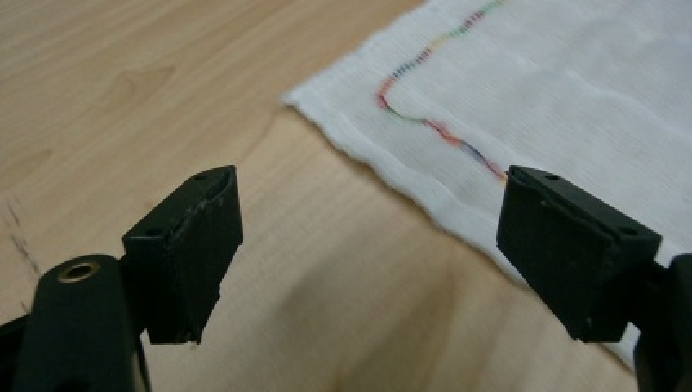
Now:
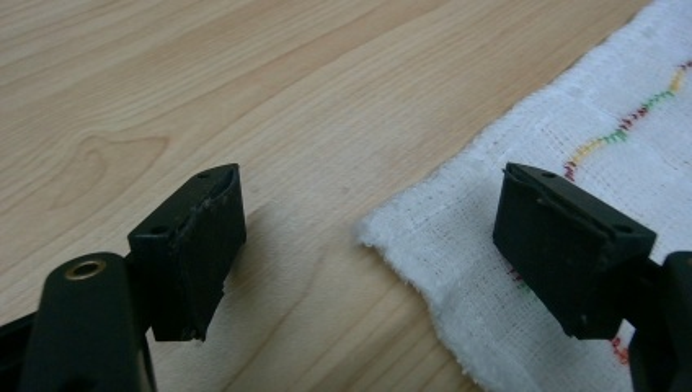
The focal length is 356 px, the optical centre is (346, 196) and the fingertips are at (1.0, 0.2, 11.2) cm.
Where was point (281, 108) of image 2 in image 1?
[246, 41]
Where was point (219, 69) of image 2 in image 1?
[203, 25]
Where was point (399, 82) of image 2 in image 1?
[323, 19]
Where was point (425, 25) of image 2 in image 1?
out of view
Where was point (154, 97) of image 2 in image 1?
[161, 46]
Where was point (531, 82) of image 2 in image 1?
[406, 6]
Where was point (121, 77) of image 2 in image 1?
[139, 37]
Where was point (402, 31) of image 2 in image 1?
out of view
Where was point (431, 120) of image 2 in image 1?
[344, 37]
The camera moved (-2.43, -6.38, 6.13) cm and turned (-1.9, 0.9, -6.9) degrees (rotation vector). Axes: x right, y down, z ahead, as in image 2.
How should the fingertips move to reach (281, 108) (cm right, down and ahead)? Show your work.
In image 1: (246, 41)
Lens distortion: small
With the camera's turn undone = (246, 41) rotated by (1.9, -0.9, 6.9) degrees = (259, 15)
Parallax in y = 15 - 108 = -93 px
Pixels from centre = 15 - 196 = -181 px
Depth = (focal length * move down - pixels from centre * move ahead) / parallax = (356 * (-6.38) - (-181) * 6.13) / (-93) = (-2271.28 - (-1109.53)) / (-93) = -1161.75 / (-93) = 12.5 cm
Right of the camera = (x - centre x) * depth / focal length = (281 - 346) * 12.5 / 356 = -2.3 cm
Down from the camera = (y - centre y) * depth / focal length = (108 - 196) * 12.5 / 356 = -3.1 cm
From the fingertips = (right, down, depth) - fingertips = (-2.3, -3.1, 12.5) - (1.0, 0.2, 11.2) = (-3.3, -3.3, 1.3) cm
Between the fingers? no
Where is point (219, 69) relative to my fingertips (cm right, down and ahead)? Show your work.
In image 1: (203, 25)
Lens distortion: small
With the camera's turn undone = (203, 25) rotated by (1.9, -0.9, 6.9) degrees = (217, -8)
Parallax in y = -8 - 69 = -77 px
Pixels from centre = -8 - 196 = -204 px
Depth = (focal length * move down - pixels from centre * move ahead) / parallax = (356 * (-6.38) - (-204) * 6.13) / (-77) = (-2271.28 - (-1250.52)) / (-77) = -1020.76 / (-77) = 13.3 cm
Right of the camera = (x - centre x) * depth / focal length = (219 - 346) * 13.3 / 356 = -4.7 cm
Down from the camera = (y - centre y) * depth / focal length = (69 - 196) * 13.3 / 356 = -4.7 cm
From the fingertips = (right, down, depth) - fingertips = (-4.7, -4.7, 13.3) - (1.0, 0.2, 11.2) = (-5.7, -4.9, 2.1) cm
Between the fingers? no
